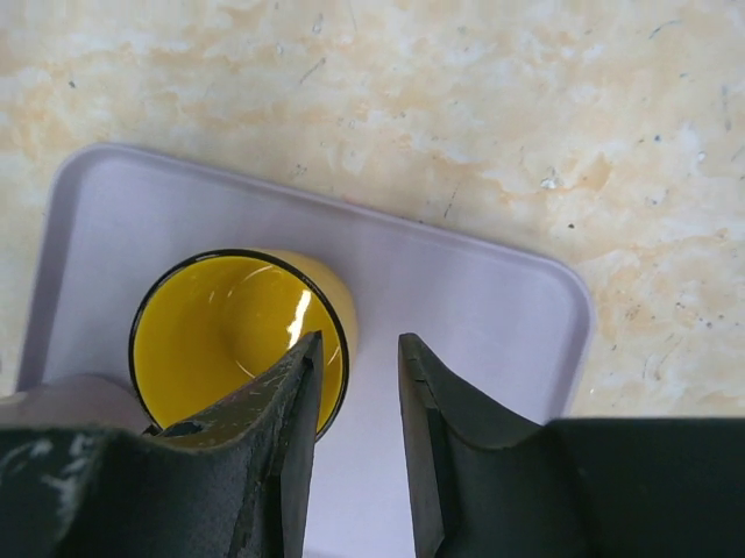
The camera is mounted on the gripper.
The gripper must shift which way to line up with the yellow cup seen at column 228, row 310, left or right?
left
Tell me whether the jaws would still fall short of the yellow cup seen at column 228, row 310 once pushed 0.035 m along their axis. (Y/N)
Y
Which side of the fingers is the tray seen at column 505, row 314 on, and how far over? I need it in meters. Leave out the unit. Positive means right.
0.079
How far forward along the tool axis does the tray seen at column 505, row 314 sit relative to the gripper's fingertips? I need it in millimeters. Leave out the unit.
71
